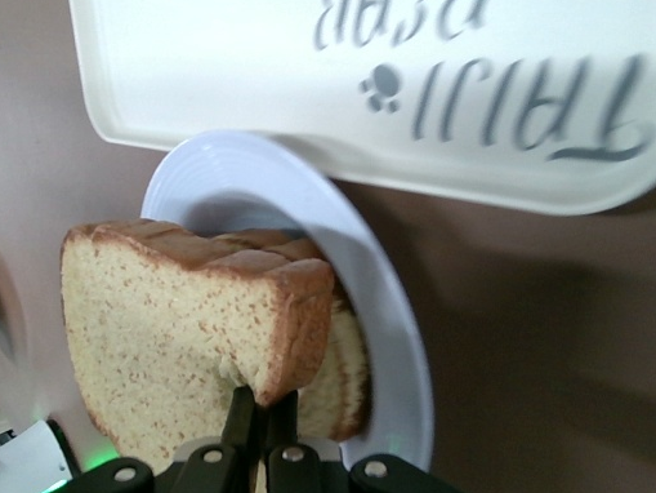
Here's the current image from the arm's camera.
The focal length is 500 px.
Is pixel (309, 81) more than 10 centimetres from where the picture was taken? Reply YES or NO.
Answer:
YES
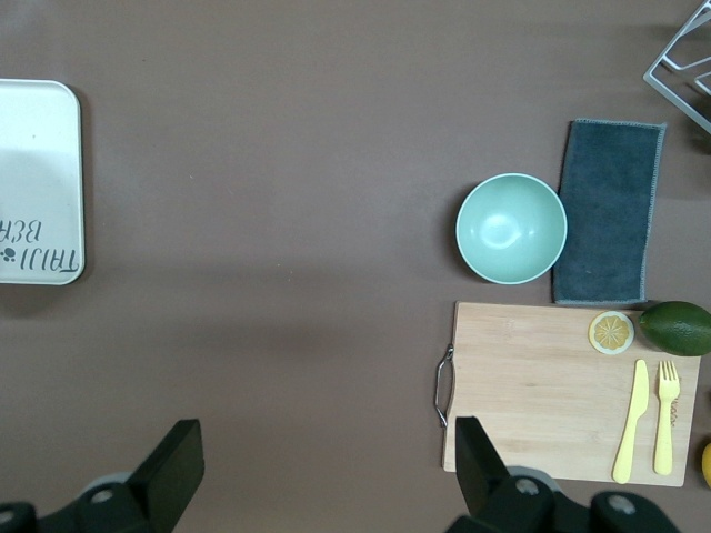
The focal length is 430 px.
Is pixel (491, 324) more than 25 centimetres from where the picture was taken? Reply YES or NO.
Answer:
YES
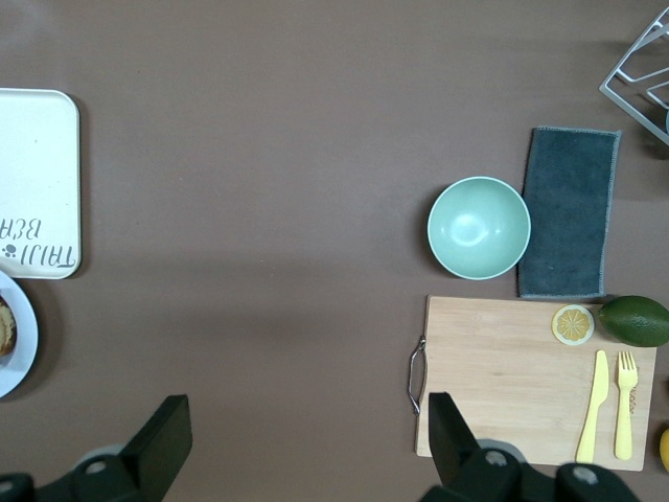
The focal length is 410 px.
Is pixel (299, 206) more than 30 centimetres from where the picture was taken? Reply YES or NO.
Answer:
YES
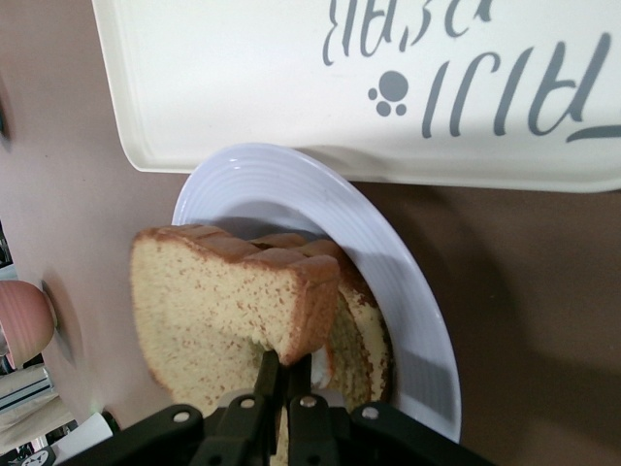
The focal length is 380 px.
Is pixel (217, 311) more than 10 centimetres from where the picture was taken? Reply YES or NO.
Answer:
YES
